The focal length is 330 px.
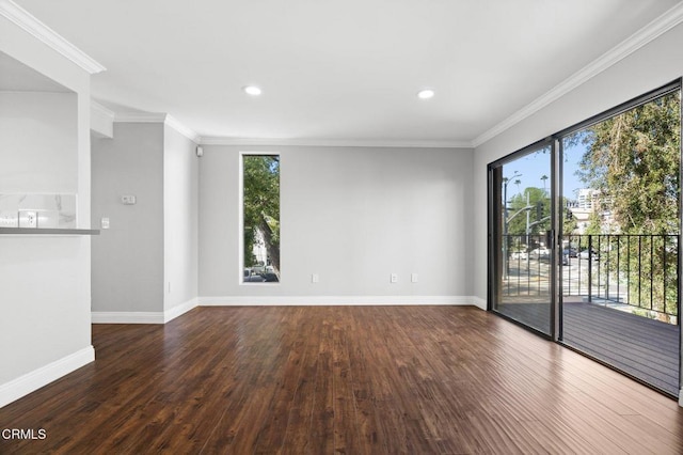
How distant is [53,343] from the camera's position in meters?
2.50

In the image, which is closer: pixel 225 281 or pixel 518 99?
pixel 518 99

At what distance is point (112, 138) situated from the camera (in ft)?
13.4

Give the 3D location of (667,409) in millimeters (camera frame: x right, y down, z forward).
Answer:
(2021, 1128, 2070)

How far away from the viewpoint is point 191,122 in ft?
14.3

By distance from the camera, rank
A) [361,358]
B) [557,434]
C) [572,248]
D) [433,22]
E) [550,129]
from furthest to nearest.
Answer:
[572,248]
[550,129]
[361,358]
[433,22]
[557,434]

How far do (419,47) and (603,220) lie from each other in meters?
3.19

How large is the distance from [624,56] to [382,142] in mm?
3051

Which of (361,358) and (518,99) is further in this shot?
(518,99)

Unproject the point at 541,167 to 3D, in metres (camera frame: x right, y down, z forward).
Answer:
(2.24, -0.68, 3.74)

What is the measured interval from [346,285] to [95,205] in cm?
346

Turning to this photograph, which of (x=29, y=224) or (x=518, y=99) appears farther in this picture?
(x=518, y=99)

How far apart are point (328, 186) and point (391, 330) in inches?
94.6

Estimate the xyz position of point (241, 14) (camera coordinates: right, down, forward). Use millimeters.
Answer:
(-652, -1391, 2182)

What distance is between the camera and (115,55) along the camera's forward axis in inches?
107

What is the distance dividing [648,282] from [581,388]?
8.37ft

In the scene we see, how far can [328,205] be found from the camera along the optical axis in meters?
5.17

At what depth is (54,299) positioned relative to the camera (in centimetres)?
252

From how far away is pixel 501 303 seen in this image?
4648 millimetres

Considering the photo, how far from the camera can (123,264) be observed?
4.07m

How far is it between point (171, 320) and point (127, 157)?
6.86 feet

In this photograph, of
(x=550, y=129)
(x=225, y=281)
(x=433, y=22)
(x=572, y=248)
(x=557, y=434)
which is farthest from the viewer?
(x=225, y=281)

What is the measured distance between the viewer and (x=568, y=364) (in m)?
2.81
